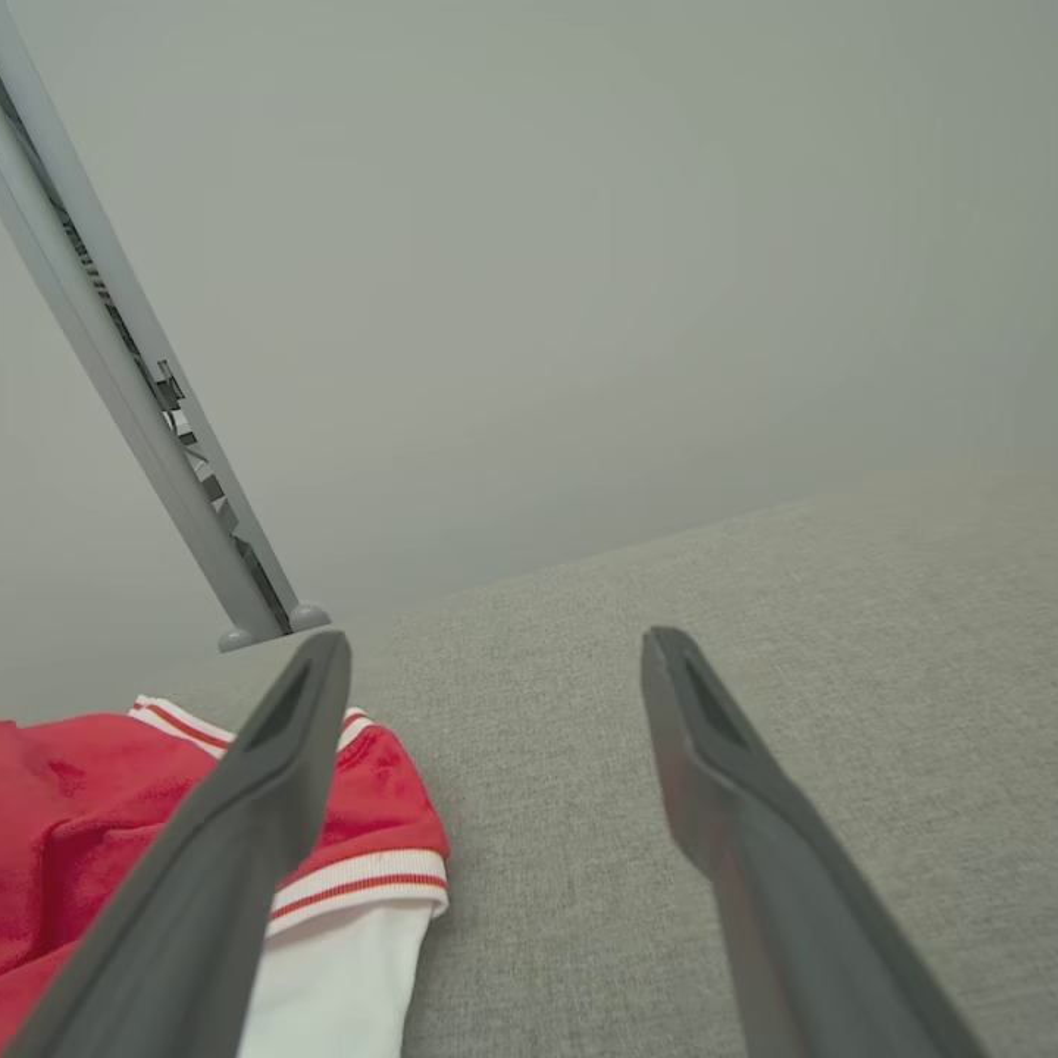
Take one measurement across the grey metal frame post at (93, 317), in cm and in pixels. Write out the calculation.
Physical size ≈ 7.2 cm
Edges: (65, 333), (143, 292)
Apparent size = √((143 − 65)² + (333 − 292)²) = 88 px
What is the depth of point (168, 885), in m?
0.067
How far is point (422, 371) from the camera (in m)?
0.612
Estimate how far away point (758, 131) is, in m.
0.525
